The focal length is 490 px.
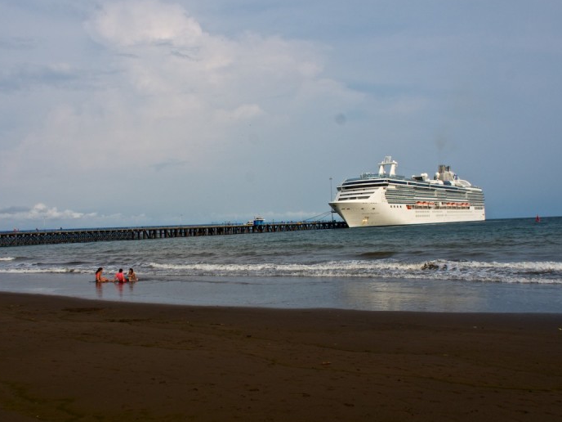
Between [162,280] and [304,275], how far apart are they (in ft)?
18.1

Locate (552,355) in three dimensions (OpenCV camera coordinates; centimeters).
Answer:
(342, 182, 625)

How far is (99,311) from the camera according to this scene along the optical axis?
1119 cm

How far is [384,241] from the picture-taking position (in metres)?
37.2

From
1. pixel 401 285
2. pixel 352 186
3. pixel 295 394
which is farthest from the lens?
pixel 352 186

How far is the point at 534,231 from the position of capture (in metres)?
47.2

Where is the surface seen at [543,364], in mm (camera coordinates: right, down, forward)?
(3056, 1787, 5773)

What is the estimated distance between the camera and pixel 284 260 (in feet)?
83.0

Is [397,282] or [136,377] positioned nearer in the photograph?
[136,377]

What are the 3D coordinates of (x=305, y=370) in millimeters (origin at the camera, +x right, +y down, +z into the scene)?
(266, 1763, 5397)

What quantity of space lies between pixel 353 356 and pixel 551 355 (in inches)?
97.9

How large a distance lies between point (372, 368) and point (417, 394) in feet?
3.41

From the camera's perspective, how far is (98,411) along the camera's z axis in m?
4.00

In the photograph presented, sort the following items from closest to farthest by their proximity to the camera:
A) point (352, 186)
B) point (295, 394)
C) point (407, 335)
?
1. point (295, 394)
2. point (407, 335)
3. point (352, 186)

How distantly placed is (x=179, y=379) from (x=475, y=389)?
291 cm

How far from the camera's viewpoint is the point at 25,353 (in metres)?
6.20

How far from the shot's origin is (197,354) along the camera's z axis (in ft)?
20.3

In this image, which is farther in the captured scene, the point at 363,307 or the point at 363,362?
the point at 363,307

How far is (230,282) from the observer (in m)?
17.3

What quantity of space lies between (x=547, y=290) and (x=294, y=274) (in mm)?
9079

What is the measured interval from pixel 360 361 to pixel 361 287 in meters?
8.85

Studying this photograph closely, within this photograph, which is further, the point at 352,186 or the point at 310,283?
the point at 352,186

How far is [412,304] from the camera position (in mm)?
11130
